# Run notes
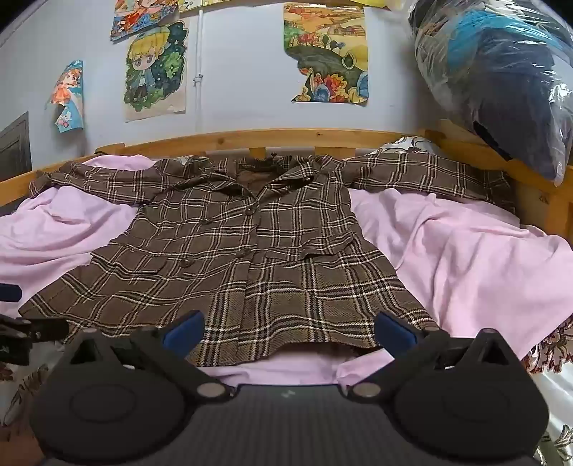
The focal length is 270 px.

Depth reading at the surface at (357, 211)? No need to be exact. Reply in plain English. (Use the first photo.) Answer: 49 centimetres from the camera.
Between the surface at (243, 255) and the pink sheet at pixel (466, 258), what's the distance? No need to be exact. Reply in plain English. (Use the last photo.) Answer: I get 30 centimetres.
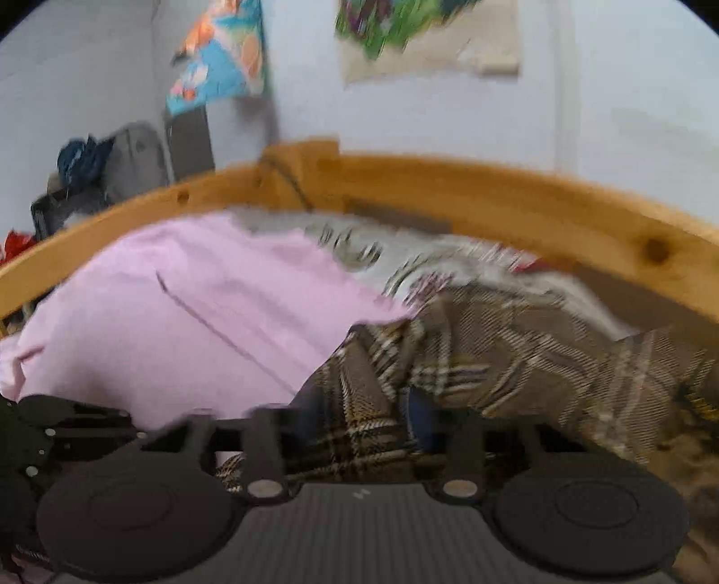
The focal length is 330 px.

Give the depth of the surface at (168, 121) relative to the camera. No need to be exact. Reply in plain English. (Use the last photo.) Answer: 134 centimetres, roughly.
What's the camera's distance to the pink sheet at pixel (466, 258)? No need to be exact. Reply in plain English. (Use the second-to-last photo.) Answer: Estimated at 25 centimetres.
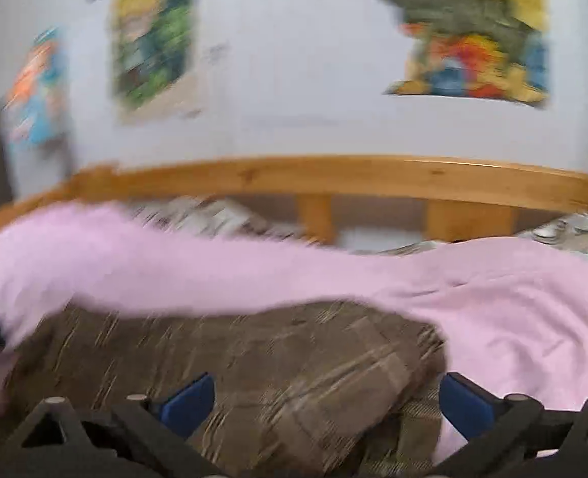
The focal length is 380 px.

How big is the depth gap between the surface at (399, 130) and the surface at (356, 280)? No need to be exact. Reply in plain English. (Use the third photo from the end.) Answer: The surface at (399, 130) sits 44 centimetres further back.
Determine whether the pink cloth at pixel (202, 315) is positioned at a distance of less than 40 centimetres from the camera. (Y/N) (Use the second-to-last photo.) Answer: Y
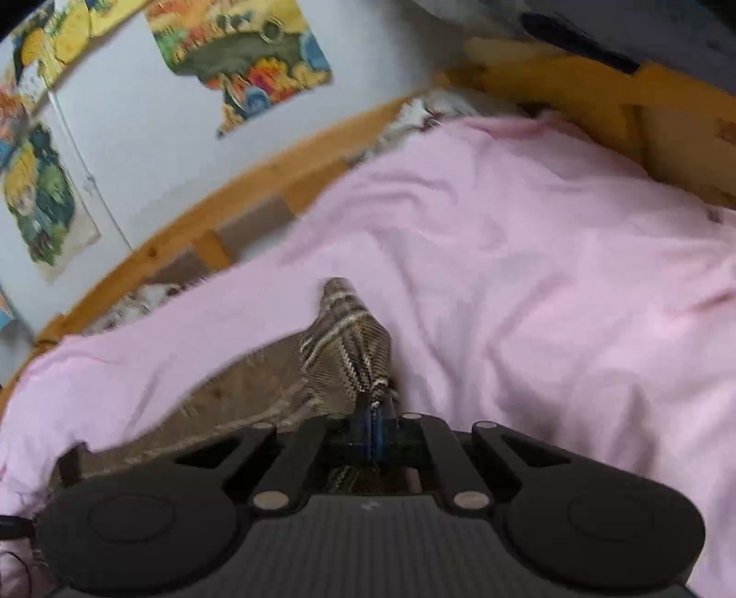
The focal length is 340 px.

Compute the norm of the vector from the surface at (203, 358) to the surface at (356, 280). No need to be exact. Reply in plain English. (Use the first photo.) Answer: It comes to 18 centimetres.
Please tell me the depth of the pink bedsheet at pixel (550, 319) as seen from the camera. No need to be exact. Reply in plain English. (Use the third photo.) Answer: It's 25 centimetres away.
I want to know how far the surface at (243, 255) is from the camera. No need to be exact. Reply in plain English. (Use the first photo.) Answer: Depth: 39 centimetres.
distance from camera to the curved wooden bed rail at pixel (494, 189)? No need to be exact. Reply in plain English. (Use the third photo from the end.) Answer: 23 centimetres.
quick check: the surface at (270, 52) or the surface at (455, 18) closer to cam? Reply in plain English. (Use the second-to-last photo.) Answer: I'd say the surface at (455, 18).
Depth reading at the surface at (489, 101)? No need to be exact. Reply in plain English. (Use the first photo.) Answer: Somewhere near 29 centimetres.
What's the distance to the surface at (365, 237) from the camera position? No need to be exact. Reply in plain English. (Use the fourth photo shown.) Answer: It's 35 centimetres away.
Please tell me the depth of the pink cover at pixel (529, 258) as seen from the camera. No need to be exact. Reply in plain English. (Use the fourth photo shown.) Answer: 18 centimetres.
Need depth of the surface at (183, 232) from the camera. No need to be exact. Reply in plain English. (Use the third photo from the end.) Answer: Roughly 21 centimetres from the viewpoint.
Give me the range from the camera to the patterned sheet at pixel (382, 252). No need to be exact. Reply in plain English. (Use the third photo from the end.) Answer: The camera is 23 centimetres from the patterned sheet at pixel (382, 252).
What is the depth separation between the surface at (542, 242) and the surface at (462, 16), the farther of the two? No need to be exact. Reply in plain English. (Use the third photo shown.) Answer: Close to 9 centimetres.
